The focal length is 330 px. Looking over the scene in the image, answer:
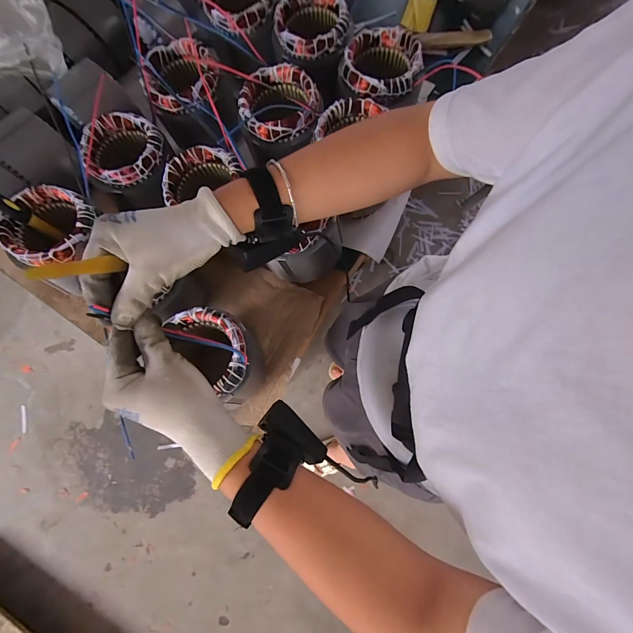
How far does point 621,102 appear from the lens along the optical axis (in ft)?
0.612

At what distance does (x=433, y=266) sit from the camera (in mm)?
475

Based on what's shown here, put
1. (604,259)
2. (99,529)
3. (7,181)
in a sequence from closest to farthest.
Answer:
(604,259)
(7,181)
(99,529)

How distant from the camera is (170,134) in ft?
2.288

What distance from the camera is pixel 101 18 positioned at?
765mm

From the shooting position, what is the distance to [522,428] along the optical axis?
19.0 cm

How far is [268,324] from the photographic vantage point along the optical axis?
2.153ft

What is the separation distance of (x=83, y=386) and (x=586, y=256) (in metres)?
1.676

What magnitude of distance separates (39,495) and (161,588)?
23.18 inches

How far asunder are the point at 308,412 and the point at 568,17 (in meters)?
2.380

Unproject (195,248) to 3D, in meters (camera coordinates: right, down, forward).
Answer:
(-0.101, -0.057, 0.275)

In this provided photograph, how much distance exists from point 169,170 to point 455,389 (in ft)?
1.855

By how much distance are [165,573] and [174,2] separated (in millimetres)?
1711

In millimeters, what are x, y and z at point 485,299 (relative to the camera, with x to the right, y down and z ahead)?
(117, -12, 230)

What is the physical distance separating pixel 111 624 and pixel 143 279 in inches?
61.40

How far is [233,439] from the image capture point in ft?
0.923

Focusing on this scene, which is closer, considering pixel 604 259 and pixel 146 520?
pixel 604 259

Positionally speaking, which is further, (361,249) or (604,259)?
(361,249)

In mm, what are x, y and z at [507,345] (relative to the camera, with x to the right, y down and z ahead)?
(122, 19, 211)

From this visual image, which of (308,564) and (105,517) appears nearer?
(308,564)

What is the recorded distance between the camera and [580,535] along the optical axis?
0.156m

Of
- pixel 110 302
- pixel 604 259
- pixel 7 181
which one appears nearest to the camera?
pixel 604 259

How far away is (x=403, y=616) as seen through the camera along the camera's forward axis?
0.222 meters
